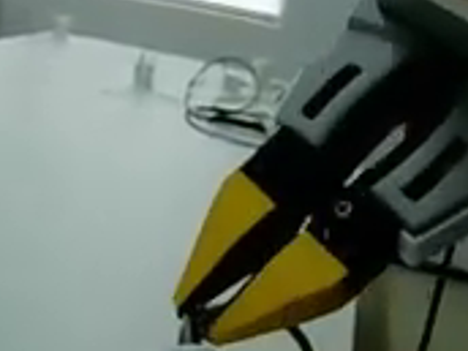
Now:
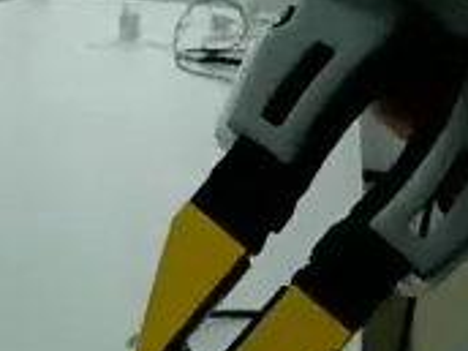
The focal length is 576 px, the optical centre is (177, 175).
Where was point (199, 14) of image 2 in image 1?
[214, 74]
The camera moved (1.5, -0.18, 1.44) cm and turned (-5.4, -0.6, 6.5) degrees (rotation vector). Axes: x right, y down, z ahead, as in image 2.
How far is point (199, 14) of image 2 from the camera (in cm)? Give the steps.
In image 1: (214, 74)
Lens distortion: small
Without the rotation = (214, 74) rotated by (5.4, 0.6, -6.5) degrees = (206, 13)
Shift in x = 206 − 199 = 7 px, too small to triangulate
Estimated depth ≈ 177.1 cm
